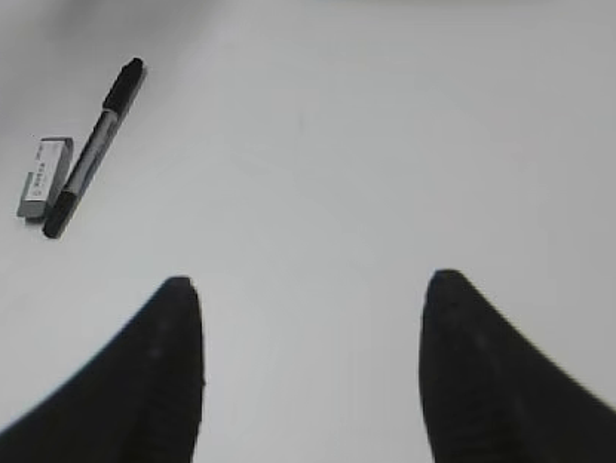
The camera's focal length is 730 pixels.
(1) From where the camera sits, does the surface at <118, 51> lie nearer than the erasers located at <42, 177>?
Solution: no
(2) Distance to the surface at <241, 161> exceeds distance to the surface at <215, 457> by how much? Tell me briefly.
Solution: It's 3.6 inches farther away.
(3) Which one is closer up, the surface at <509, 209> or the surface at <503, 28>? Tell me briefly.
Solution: The surface at <509, 209>.
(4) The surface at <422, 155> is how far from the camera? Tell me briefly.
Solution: About 16.3 inches.
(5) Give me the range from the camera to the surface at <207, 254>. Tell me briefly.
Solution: About 15.2 inches.
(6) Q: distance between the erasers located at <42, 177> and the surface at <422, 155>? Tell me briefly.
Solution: Somewhere around 8.4 inches.
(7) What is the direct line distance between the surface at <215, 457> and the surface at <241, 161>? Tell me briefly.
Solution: About 6.6 inches, straight-line.
